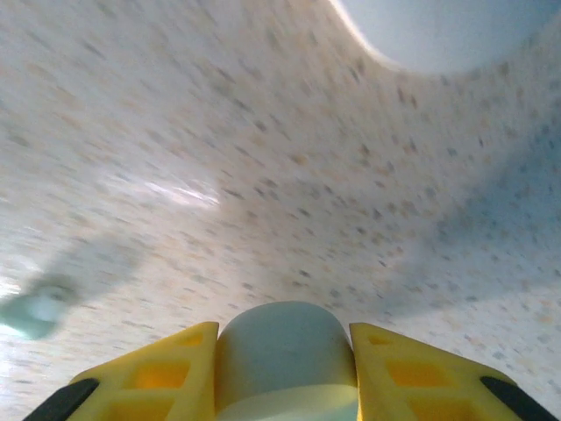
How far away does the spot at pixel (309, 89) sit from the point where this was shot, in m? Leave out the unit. 0.088
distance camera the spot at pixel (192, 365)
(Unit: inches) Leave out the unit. 2.7
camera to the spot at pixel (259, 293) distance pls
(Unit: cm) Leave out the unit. 12.5
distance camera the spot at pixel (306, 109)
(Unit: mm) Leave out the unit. 90
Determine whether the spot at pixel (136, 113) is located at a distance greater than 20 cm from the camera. No.
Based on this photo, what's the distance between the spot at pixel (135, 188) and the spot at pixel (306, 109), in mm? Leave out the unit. 57
